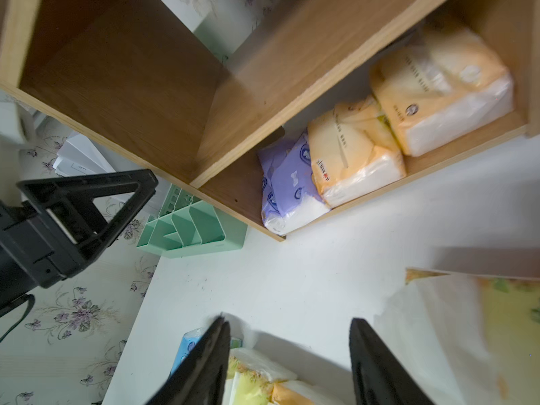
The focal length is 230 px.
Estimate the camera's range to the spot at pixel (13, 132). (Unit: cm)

About 20.8 cm from the camera.

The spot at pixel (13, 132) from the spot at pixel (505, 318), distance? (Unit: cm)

About 38.8 cm apart.

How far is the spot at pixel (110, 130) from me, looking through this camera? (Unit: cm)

The camera is 21.8 cm from the spot at pixel (110, 130).

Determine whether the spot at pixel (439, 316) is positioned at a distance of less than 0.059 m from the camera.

no

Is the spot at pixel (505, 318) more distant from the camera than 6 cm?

yes

